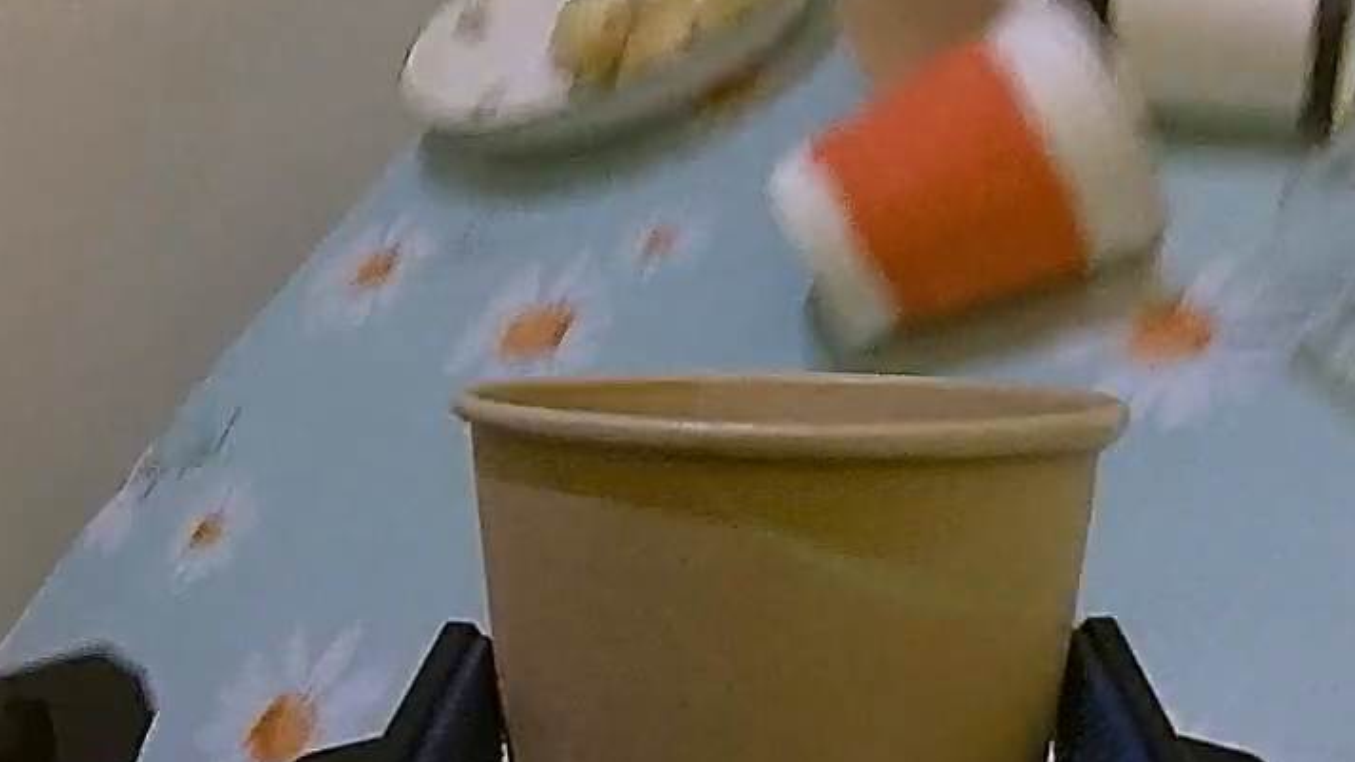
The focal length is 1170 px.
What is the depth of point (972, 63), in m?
0.296
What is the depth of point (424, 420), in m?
0.373
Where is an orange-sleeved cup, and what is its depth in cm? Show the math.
Position in the image: (989, 175)
Edges: (801, 254), (1139, 102)
Span in the image = √((1139 − 801)² + (254 − 102)²) = 371 px
Physical span ≈ 9.5 cm
Depth = focal length × physical span / span in the image = 1170 × 9.5 / 371 = 30.0 cm
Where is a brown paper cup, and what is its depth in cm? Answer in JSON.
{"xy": [778, 612], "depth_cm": 9.1}
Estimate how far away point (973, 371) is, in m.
0.312
